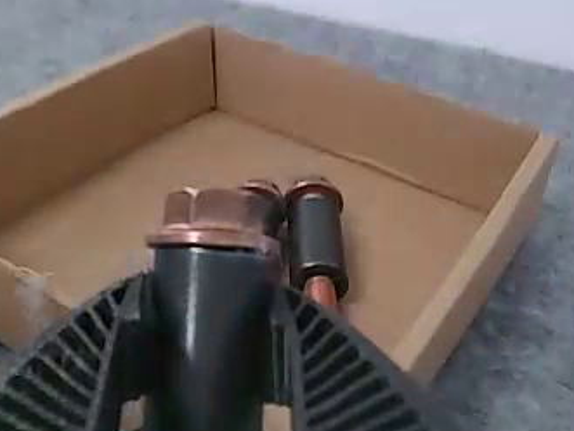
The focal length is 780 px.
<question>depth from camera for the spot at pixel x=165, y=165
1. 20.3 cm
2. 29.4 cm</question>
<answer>2</answer>
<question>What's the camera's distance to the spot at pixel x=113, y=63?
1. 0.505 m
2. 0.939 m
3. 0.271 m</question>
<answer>3</answer>
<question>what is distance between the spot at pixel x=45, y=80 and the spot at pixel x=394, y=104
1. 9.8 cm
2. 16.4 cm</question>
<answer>2</answer>
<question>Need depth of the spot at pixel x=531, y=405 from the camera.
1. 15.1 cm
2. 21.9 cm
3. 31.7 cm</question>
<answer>2</answer>
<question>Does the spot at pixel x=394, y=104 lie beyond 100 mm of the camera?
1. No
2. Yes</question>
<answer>2</answer>
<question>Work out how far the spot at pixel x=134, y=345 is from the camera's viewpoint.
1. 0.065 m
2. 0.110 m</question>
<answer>2</answer>
